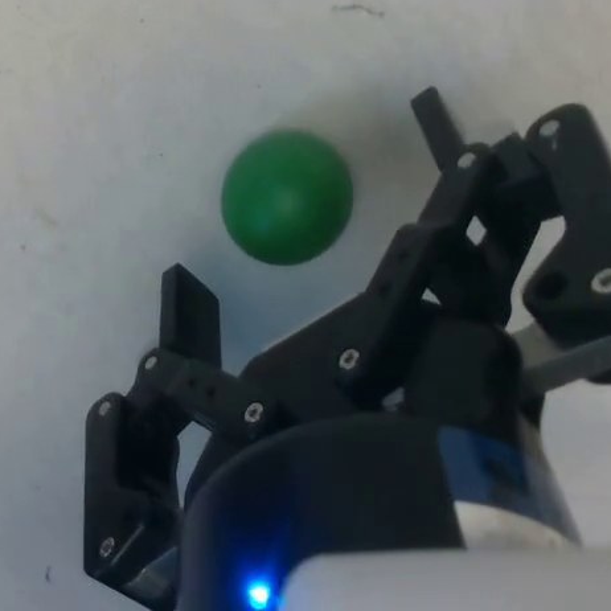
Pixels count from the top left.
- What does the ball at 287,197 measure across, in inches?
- Somewhere near 1.7 in.
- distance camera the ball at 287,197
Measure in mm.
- Roughly 251 mm.
